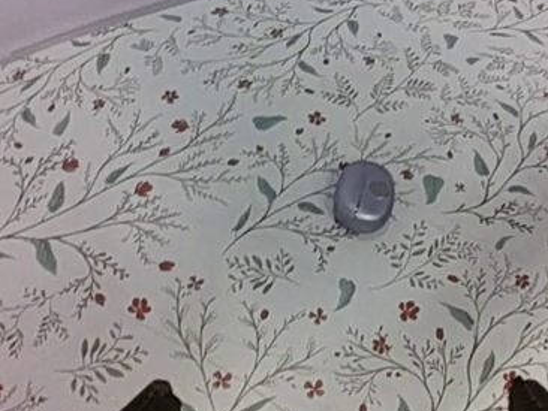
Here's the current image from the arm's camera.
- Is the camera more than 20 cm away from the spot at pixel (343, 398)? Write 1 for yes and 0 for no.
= 1
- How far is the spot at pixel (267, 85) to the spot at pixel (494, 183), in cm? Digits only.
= 23.7
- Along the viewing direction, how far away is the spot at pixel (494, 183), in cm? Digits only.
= 43.8
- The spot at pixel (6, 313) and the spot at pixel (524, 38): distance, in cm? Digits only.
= 63.8
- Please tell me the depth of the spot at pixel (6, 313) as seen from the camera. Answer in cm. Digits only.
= 35.0
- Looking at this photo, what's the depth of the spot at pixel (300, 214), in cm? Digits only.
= 41.2
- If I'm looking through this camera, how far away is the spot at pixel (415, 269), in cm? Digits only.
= 38.8
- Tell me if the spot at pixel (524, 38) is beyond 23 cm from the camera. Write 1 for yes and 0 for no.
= 1
